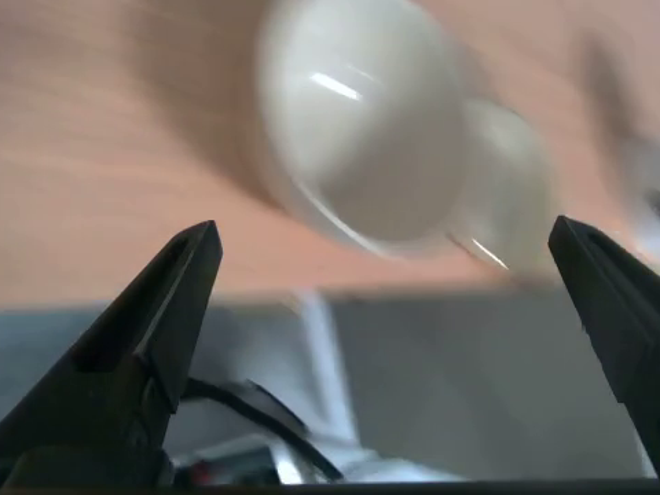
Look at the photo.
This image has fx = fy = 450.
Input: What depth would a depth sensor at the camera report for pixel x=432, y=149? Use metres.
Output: 0.297m
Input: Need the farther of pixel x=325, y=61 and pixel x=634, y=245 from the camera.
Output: pixel x=634, y=245
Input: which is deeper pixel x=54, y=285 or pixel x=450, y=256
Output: pixel x=450, y=256
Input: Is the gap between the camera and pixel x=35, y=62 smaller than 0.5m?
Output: yes
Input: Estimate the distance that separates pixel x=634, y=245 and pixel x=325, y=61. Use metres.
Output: 0.497m
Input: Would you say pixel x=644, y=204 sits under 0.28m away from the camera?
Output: no
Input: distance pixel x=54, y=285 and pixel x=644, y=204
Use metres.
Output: 0.619m
